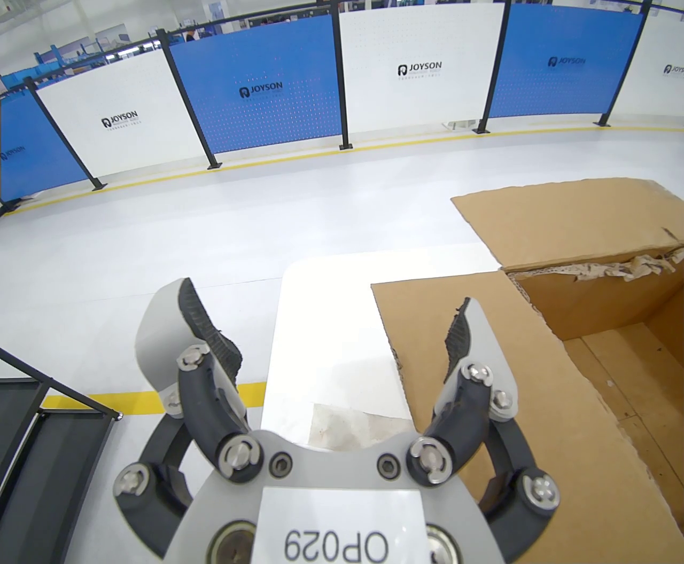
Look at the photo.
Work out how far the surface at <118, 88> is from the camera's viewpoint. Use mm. 2149mm
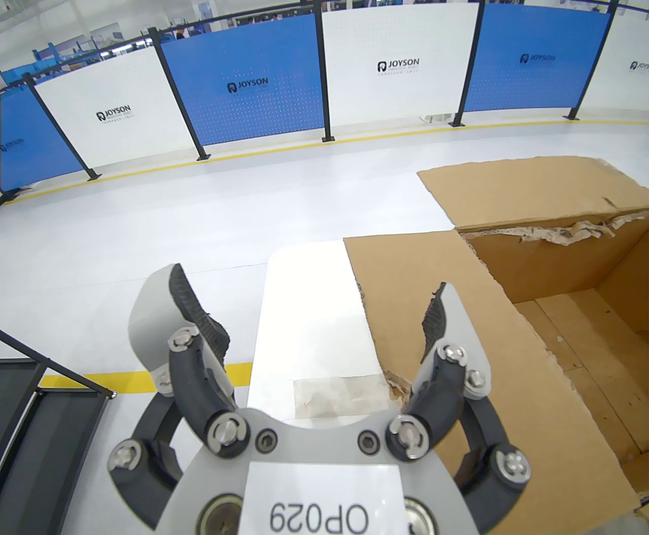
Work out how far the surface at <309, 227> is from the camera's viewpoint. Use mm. 1612mm
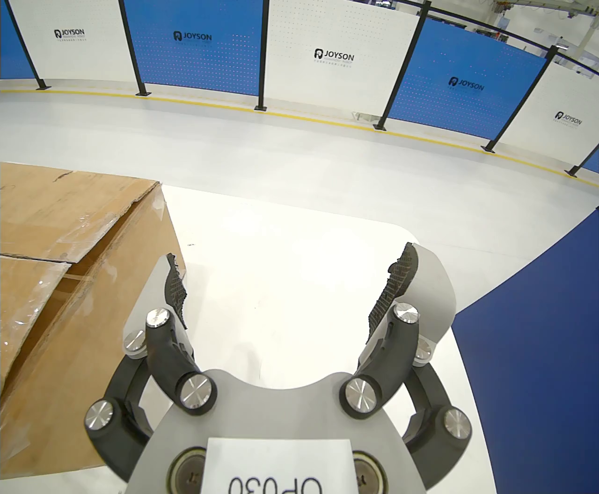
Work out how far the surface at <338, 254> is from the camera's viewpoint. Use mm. 412mm
